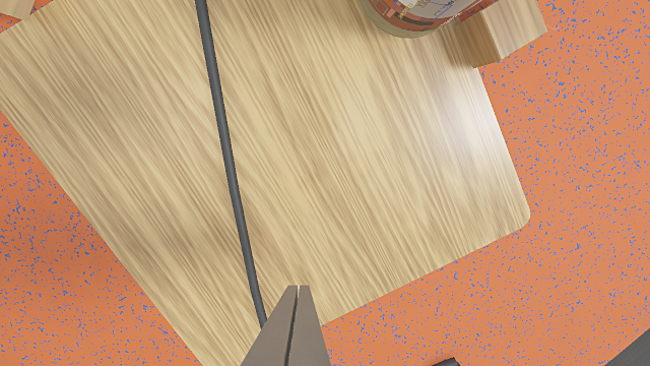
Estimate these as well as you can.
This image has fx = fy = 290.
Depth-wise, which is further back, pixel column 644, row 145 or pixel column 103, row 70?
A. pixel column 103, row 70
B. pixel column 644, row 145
B
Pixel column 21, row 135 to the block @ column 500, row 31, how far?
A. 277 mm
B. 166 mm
A
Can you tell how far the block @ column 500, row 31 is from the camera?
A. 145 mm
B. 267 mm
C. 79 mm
A
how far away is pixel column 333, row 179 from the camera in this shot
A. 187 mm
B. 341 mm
A
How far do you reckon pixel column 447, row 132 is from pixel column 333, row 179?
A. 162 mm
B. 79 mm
B
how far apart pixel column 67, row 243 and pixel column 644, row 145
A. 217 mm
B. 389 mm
B
